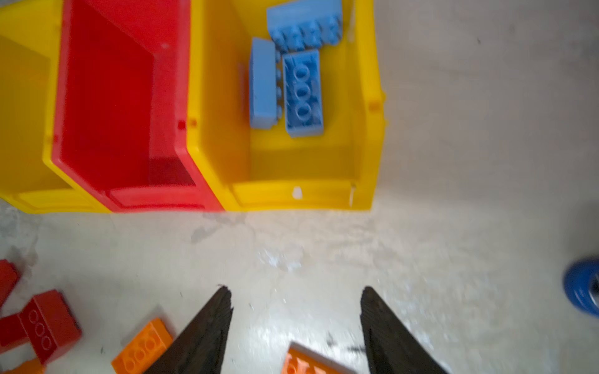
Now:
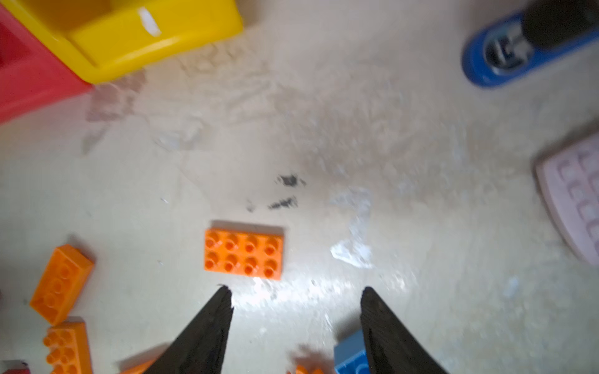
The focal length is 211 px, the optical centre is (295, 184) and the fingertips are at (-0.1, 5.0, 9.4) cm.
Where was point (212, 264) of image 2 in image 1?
out of view
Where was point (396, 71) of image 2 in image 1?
[495, 268]
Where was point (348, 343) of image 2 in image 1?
out of view
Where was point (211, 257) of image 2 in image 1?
out of view
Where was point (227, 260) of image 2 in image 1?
out of view
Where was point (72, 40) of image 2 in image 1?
[232, 190]
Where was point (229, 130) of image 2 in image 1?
[326, 266]
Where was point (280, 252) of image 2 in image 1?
out of view
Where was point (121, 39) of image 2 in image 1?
[269, 196]
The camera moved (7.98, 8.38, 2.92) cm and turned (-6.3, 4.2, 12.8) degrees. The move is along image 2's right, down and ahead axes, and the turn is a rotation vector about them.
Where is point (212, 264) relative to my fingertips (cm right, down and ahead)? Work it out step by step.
Same point in image 1: out of view, so can't triangulate
Depth ≈ 16.7 cm
Right of the camera ≈ -6.6 cm
Down from the camera ≈ 6.0 cm
Offset = (right, down, depth) − fingertips = (-6.6, 6.0, 16.7) − (-0.1, 5.0, 9.4) = (-6.5, 1.0, 7.3) cm
Between the fingers? no
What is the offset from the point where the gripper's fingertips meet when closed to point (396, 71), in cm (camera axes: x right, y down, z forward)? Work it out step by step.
Same point in image 1: (495, 268)
Lens distortion: small, but non-square pixels can throw off triangulation
Depth ≈ 15.1 cm
Right of the camera ≈ 7.2 cm
Down from the camera ≈ -7.5 cm
Offset = (right, down, depth) − fingertips = (7.2, -7.5, 15.1) − (-0.1, 5.0, 9.4) = (7.3, -12.5, 5.7) cm
Between the fingers? no
